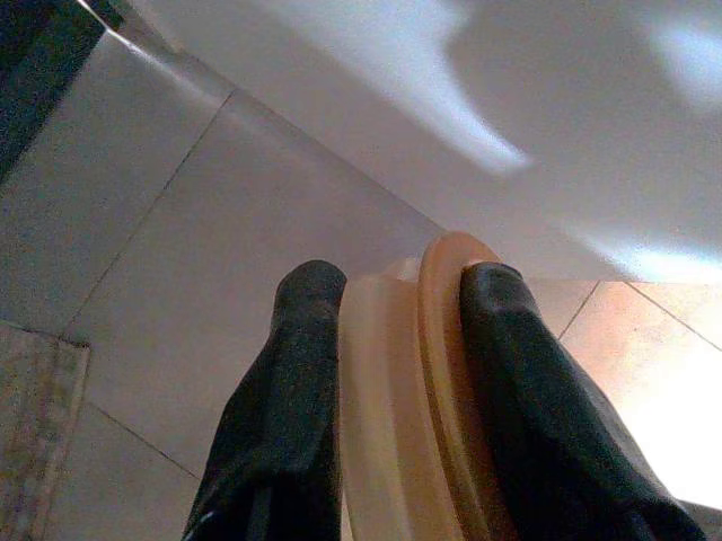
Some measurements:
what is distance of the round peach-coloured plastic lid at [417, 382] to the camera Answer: approximately 3 in
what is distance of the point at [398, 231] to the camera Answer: approximately 26 in
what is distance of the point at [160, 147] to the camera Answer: approximately 26 in
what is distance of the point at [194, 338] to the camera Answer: approximately 26 in
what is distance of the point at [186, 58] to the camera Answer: approximately 26 in
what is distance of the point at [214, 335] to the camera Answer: approximately 26 in
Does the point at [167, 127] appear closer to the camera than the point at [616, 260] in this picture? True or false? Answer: false
